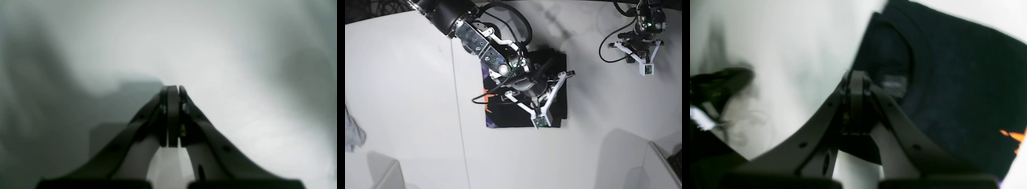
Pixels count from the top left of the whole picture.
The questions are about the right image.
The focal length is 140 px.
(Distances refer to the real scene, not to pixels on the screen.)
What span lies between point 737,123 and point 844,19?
29.3cm

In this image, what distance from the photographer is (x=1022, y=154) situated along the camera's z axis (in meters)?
0.175

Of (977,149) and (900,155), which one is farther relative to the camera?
(977,149)

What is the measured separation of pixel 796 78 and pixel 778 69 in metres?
0.043

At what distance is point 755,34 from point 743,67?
7.0 centimetres

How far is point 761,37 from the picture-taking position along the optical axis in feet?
0.916

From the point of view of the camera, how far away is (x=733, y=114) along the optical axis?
292 mm

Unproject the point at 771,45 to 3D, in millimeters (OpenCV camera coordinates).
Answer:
(-165, -94, 273)

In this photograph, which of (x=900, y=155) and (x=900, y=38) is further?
(x=900, y=38)

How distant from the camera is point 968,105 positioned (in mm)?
191

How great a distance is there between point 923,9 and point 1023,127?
201 mm

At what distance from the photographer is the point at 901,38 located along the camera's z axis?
8.39 inches

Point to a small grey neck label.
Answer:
[894,85]

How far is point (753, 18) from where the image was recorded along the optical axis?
0.286 m

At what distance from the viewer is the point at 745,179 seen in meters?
0.038

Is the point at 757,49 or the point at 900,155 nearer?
the point at 900,155

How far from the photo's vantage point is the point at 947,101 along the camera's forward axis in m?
0.197

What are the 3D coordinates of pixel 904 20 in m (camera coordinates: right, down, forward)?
(0.068, -0.110, 0.214)
